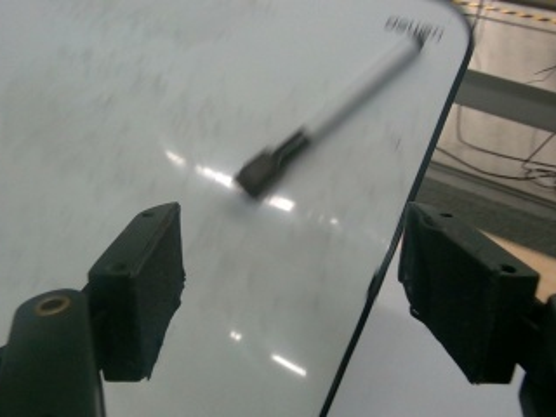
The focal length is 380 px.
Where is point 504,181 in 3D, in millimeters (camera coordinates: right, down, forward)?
(971, -116, 1667)

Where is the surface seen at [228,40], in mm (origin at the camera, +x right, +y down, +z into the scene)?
(-30, -100, 222)

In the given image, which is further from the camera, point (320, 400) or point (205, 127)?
point (205, 127)

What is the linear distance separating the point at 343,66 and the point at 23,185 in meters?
0.21

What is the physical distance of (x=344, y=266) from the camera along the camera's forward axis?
189 mm

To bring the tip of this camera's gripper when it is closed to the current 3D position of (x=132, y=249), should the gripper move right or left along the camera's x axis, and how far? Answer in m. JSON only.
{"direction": "left", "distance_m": 0.032}

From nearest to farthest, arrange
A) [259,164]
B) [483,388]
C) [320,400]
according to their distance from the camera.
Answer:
[320,400] → [259,164] → [483,388]

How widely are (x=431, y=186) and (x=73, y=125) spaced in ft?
5.11

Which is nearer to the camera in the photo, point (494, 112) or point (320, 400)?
point (320, 400)

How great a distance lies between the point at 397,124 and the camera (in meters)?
0.20

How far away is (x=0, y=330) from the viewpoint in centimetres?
21.7

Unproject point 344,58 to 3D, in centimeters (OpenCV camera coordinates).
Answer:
(3.6, -8.2, 20.7)

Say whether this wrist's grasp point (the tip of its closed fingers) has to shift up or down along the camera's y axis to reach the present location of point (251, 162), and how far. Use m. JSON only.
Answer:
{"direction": "up", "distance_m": 0.031}

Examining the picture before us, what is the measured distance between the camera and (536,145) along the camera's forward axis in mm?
1905

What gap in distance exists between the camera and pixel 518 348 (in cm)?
7.3

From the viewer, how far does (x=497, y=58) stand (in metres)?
2.32

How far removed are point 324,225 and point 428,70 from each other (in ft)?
0.32

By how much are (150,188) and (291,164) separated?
83mm

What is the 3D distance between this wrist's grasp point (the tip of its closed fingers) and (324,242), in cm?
8.3

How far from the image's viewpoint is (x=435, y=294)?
0.09m

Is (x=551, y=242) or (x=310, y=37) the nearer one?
(x=310, y=37)

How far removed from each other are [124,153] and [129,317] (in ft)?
0.58

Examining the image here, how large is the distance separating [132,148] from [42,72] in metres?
0.09

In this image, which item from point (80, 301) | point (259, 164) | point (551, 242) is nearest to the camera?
point (80, 301)

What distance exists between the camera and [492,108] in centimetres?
150.9

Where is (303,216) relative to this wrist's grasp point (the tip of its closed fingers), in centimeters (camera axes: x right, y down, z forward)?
(1.0, -0.2, 8.4)

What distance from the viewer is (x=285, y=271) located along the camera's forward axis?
0.19 m
